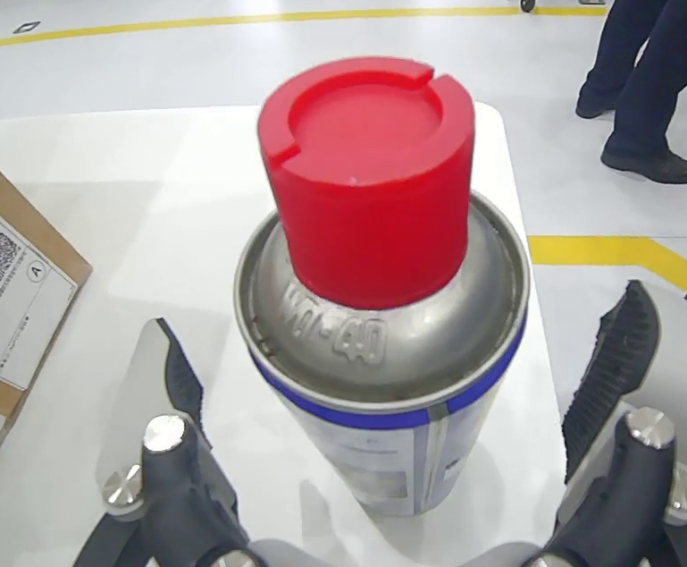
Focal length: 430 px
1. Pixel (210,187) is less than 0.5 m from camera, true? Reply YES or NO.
YES
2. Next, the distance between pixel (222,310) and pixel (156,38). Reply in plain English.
Measured point to point, pixel (222,310) and pixel (156,38) are 2.244 m apart.
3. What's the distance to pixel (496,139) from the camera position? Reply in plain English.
The photo places pixel (496,139) at a depth of 0.333 m.
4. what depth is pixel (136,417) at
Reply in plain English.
Relative to the camera, pixel (136,417) sits at a depth of 0.092 m.
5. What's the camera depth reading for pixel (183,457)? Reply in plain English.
Pixel (183,457) lies at roughly 0.081 m from the camera.
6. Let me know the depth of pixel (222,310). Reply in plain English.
Pixel (222,310) has a depth from the camera of 0.281 m.
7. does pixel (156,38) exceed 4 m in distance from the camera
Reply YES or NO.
NO
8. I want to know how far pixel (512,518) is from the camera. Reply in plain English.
By my estimate, pixel (512,518) is 0.186 m from the camera.
